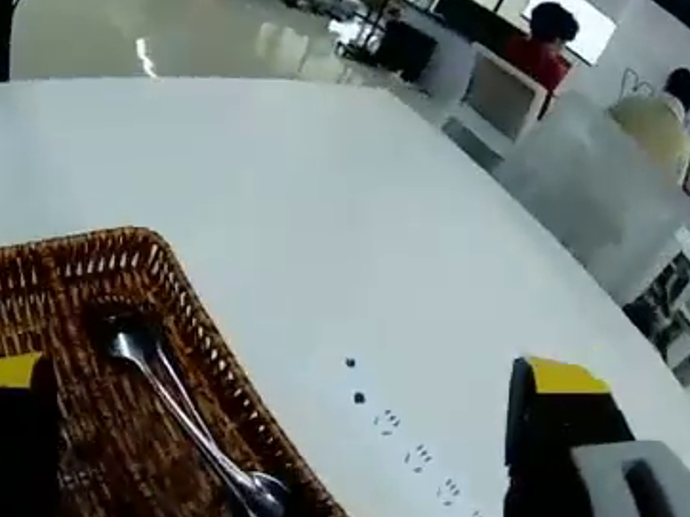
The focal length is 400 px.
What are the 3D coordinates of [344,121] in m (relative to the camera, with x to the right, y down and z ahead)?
(0.002, -0.234, 0.664)

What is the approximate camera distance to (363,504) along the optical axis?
0.870ft

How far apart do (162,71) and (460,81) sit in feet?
9.338

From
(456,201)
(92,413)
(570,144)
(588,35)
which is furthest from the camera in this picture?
(588,35)

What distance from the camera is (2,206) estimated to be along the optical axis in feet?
0.849

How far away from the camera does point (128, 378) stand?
0.763 ft

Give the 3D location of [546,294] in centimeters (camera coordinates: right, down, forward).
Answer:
(32.1, 6.9, 58.7)

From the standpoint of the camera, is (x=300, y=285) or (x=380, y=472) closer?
(x=380, y=472)

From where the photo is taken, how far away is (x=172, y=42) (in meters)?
2.492

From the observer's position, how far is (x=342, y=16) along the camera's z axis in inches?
190.06

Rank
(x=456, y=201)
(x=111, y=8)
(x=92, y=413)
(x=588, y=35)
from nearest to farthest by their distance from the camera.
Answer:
(x=92, y=413)
(x=456, y=201)
(x=588, y=35)
(x=111, y=8)

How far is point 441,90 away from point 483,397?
3.983m

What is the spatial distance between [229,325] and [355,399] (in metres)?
0.121

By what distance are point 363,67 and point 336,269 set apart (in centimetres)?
398.0

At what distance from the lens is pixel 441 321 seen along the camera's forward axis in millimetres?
439

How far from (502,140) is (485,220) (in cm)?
108.7

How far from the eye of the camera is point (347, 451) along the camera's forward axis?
292mm

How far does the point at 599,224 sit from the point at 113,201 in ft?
3.093

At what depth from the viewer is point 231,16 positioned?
11.191ft

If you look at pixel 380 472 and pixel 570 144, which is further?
pixel 570 144

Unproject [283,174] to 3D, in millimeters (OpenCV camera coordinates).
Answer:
(-75, -102, 481)

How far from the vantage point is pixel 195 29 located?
2.820m

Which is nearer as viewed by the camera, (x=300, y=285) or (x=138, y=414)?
(x=138, y=414)
